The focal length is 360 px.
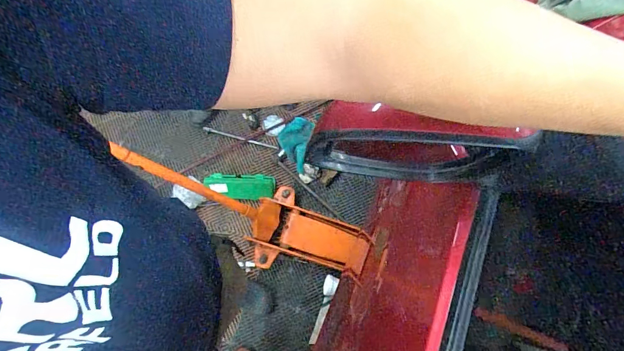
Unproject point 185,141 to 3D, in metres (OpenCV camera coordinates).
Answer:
(-0.579, -0.155, 1.633)

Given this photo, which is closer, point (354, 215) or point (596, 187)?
point (596, 187)

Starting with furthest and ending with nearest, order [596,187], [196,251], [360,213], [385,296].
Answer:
[360,213], [385,296], [196,251], [596,187]

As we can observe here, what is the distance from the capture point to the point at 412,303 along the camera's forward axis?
1.323m

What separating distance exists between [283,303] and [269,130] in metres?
0.758

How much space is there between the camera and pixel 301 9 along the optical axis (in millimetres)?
231

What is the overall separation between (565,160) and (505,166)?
5.4 cm

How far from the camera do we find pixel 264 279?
1.453 meters

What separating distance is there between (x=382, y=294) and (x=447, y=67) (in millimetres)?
1271

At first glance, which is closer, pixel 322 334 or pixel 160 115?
pixel 322 334

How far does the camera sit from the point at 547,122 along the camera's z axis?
0.810 ft

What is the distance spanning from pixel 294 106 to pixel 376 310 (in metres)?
0.916

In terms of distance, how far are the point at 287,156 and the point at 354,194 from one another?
13.48 inches

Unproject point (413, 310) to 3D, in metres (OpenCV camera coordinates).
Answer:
(0.377, 0.501, 1.317)

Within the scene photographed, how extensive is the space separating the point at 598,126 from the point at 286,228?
3.973 ft

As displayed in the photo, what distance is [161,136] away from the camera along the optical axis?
1.612 m

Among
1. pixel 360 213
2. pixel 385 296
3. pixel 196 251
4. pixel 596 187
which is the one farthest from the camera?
pixel 360 213

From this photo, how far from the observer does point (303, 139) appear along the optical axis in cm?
157.9

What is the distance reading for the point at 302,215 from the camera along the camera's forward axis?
1403 millimetres

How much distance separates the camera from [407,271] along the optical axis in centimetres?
136.1

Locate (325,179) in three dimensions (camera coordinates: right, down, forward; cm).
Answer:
(6.0, 1.7, 156.2)

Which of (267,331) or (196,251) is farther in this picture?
(267,331)

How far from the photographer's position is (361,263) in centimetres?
139.6
